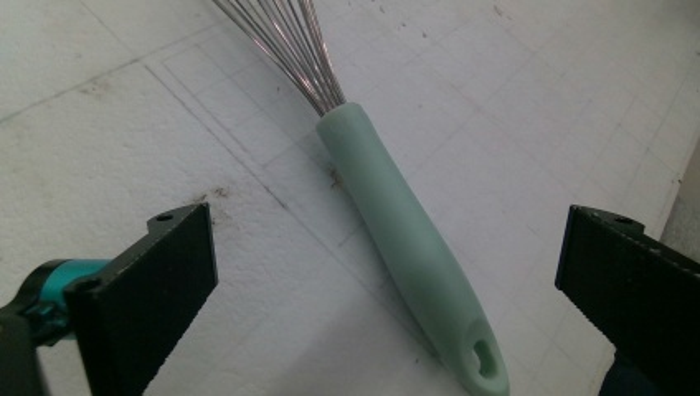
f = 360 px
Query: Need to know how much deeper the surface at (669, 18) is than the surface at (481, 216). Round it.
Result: 6 inches
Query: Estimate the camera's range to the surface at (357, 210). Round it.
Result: 6 inches
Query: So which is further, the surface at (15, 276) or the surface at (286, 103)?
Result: The surface at (286, 103)
